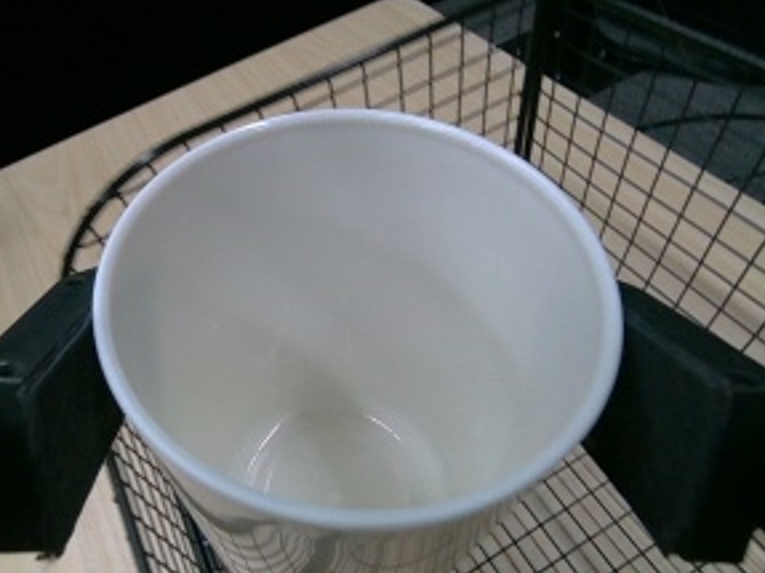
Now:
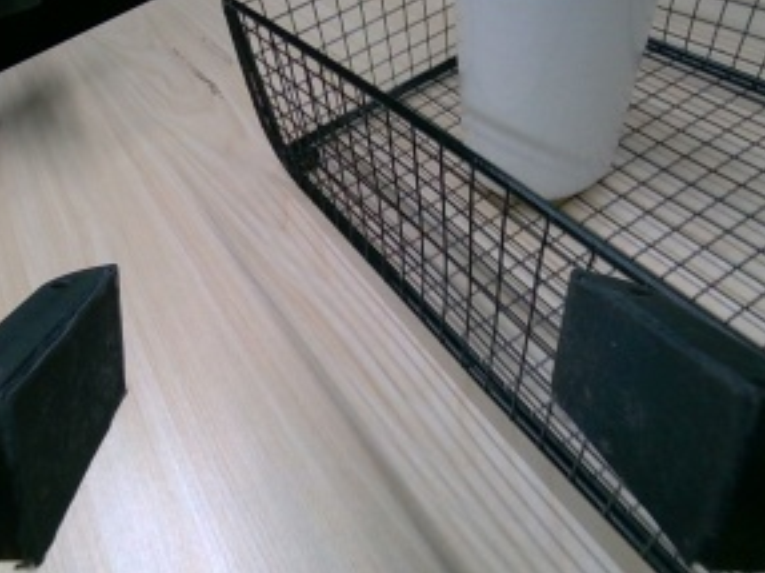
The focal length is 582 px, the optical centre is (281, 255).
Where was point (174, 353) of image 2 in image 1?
out of view
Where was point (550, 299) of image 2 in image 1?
out of view
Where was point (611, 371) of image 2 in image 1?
on the gripper
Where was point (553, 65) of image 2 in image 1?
out of view
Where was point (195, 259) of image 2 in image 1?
out of view
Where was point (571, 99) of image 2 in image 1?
out of view
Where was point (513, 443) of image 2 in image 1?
out of view
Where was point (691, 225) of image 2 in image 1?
out of view
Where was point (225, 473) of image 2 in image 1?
out of view
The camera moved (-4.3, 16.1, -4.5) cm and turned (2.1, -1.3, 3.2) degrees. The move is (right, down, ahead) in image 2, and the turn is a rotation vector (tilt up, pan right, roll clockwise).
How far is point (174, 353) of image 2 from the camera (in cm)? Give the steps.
Match in image 1: out of view, so can't triangulate
Depth by eye ≈ 26.3 cm
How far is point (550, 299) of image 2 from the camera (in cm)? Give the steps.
Match in image 1: out of view, so can't triangulate
Depth by eye ≈ 23.5 cm
